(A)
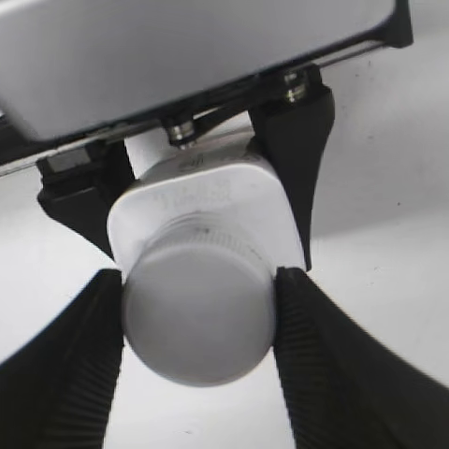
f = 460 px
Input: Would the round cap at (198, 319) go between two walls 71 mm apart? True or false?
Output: true
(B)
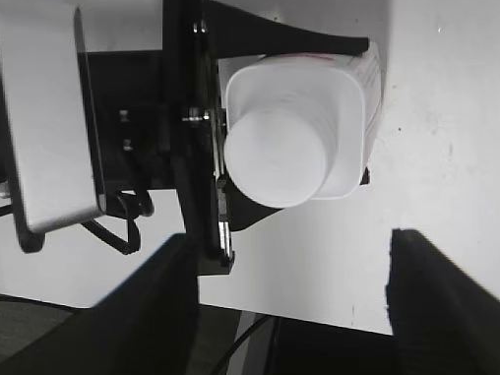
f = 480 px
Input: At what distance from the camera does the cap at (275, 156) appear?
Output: 168 mm
